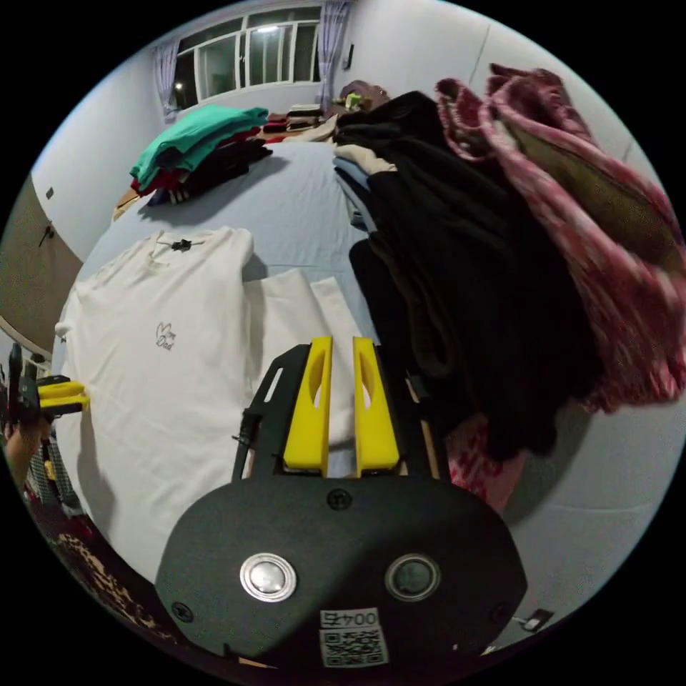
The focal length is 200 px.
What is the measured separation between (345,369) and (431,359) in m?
0.109

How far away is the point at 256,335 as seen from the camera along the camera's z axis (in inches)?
9.70

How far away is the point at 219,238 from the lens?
295 millimetres

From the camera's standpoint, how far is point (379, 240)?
9.03 inches

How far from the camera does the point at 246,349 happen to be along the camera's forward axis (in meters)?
0.239

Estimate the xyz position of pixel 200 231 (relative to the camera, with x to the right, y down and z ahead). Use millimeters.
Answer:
(-301, -246, 310)

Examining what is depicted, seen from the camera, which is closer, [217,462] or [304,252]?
[217,462]

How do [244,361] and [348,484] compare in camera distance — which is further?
[244,361]

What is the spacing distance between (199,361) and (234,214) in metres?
0.326

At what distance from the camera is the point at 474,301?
12.2cm

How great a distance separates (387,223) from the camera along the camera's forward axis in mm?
202

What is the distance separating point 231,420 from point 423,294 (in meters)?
0.252

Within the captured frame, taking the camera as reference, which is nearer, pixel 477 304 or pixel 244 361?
pixel 477 304

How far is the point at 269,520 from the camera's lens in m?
0.039

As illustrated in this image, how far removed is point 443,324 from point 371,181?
187 millimetres

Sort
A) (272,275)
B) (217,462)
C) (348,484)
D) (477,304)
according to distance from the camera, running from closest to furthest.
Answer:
(348,484) < (477,304) < (217,462) < (272,275)

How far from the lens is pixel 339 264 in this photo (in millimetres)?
304

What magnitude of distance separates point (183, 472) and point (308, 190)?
1.913 ft

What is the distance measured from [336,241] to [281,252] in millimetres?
98

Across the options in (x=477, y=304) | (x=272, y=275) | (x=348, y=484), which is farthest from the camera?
(x=272, y=275)

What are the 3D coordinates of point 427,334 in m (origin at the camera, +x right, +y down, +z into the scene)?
(0.080, -0.014, 0.180)

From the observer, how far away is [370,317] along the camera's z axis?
0.905 ft

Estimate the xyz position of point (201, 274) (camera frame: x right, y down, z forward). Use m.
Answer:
(-0.241, -0.125, 0.274)
